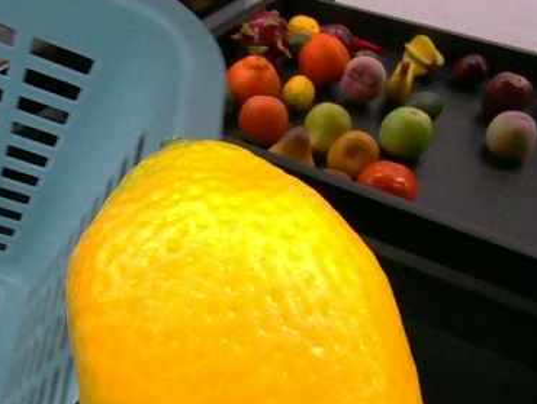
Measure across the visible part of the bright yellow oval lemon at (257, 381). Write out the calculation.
Real size ≈ 4.4 cm
Endpoints: (79, 401), (414, 364)
Apparent size = √((414 - 79)² + (401 - 364)²) = 337 px
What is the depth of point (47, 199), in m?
0.295
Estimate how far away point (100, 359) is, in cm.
7.1
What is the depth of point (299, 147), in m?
0.832
